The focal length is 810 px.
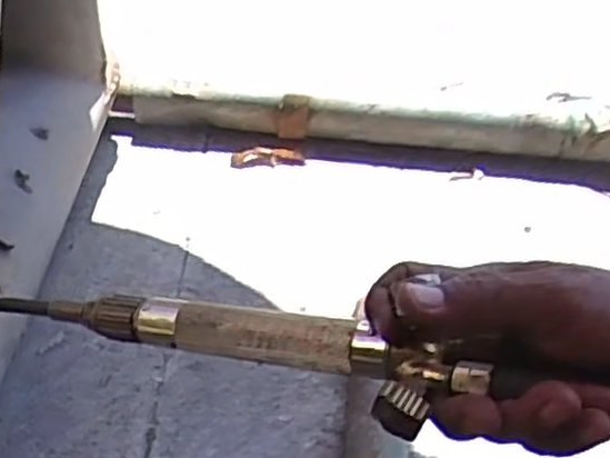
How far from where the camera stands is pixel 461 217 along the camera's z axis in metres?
1.252

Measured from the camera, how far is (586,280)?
334mm

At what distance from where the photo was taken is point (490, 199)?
1237 millimetres

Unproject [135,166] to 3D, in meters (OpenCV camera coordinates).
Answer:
(-0.250, -0.092, 1.199)

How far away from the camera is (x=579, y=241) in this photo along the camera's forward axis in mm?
1260

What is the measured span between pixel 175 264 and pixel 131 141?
0.280 m

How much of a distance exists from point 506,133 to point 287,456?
63.3cm

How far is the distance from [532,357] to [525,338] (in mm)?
10

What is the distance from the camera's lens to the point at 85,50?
102.8 cm

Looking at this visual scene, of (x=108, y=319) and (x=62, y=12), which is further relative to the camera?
(x=62, y=12)

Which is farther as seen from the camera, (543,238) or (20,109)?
(543,238)

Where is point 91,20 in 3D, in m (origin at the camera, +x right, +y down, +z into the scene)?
(-0.268, -0.262, 1.026)

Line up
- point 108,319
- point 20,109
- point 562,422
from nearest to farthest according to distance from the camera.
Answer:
point 562,422 < point 108,319 < point 20,109

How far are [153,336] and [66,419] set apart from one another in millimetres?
427

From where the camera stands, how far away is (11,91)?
2.954 ft

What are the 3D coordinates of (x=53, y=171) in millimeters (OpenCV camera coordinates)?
(-282, -64, 916)

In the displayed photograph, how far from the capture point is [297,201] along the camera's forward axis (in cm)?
125.8

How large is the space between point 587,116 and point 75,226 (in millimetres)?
751

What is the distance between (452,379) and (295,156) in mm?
855

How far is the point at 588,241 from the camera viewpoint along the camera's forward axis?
125.8 cm

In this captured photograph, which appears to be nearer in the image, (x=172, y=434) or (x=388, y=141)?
(x=172, y=434)

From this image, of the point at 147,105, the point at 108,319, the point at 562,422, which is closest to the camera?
the point at 562,422

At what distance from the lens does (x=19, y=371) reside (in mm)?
864
